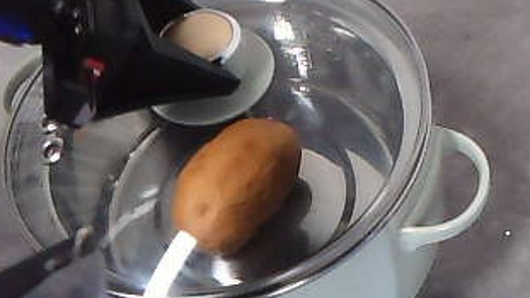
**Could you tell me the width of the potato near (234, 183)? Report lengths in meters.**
roughly 0.060 meters

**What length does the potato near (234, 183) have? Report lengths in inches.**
It measures roughly 3.4 inches.

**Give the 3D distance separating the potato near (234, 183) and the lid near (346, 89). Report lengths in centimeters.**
Straight line: 10.3 centimeters.

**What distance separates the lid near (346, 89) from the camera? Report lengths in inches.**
About 20.1 inches from the camera.

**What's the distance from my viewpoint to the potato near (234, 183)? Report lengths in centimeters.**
Maybe 45.3 centimeters.

